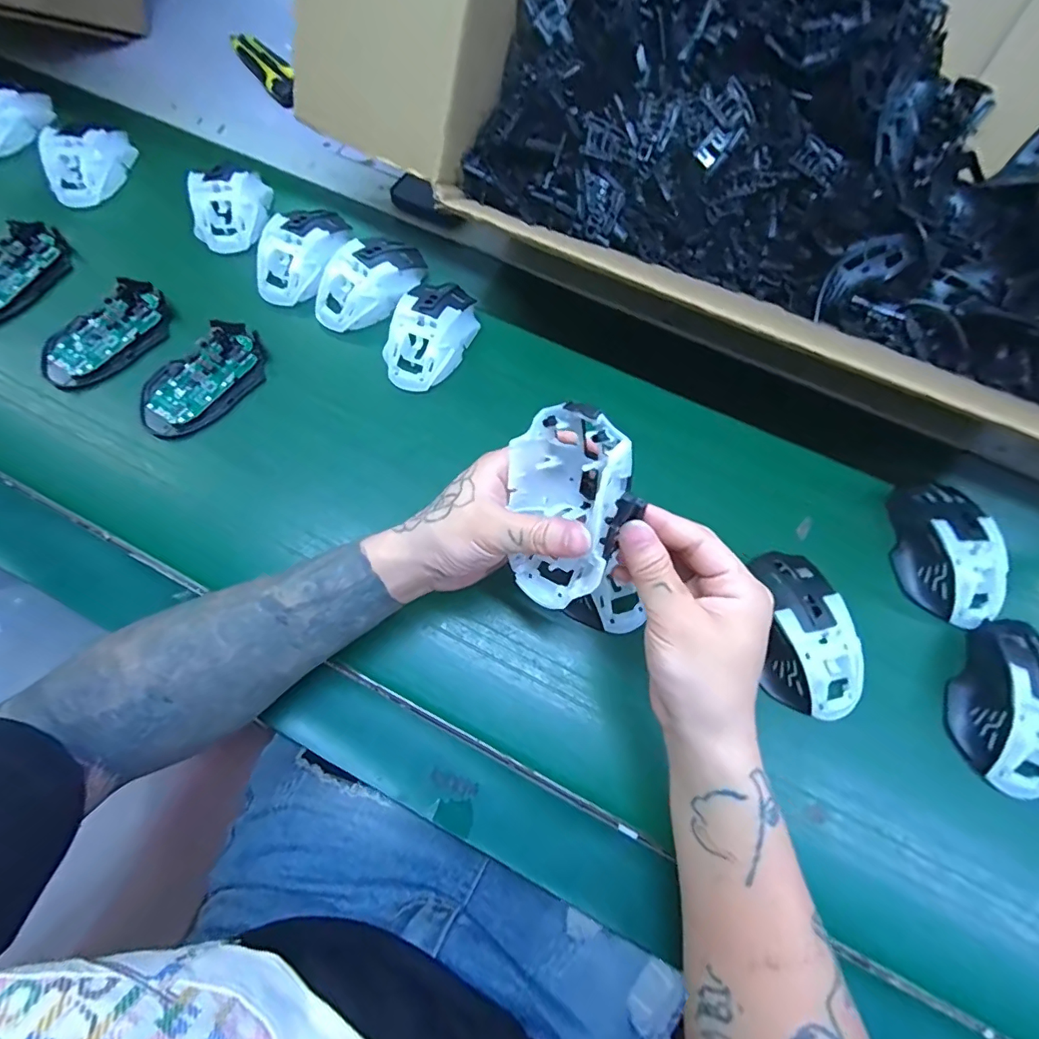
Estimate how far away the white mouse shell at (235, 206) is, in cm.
48.3
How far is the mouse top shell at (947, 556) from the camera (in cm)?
37.8
